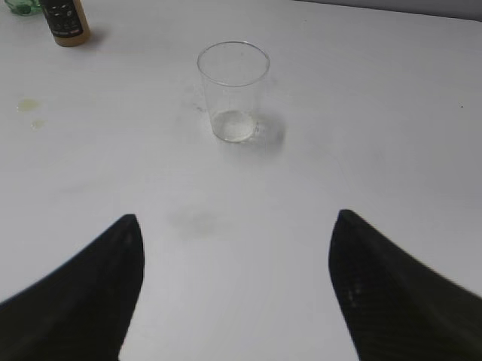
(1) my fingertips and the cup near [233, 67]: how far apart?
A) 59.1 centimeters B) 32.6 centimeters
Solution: B
